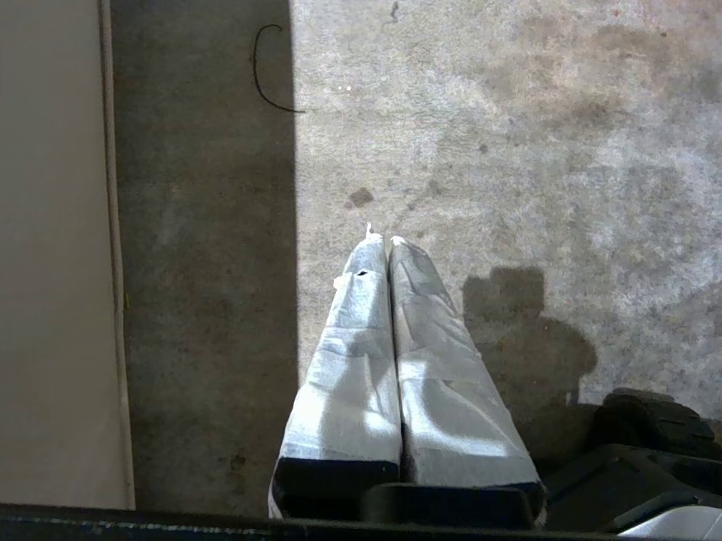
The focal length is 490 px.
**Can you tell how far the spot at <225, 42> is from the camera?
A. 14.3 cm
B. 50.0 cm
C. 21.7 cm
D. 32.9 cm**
B. 50.0 cm

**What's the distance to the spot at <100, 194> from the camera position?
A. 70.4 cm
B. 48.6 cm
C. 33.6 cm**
C. 33.6 cm

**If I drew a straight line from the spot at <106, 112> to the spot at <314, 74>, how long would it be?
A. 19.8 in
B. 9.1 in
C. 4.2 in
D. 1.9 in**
B. 9.1 in

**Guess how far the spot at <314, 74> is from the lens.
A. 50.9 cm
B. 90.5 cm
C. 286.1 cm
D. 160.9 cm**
A. 50.9 cm

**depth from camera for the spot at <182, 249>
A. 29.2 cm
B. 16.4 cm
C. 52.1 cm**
C. 52.1 cm

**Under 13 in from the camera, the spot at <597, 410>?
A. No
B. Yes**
A. No

